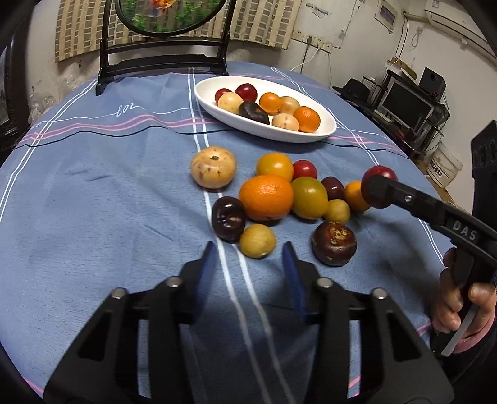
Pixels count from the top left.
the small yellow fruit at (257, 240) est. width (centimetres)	2.7
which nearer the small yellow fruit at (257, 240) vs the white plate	small yellow fruit
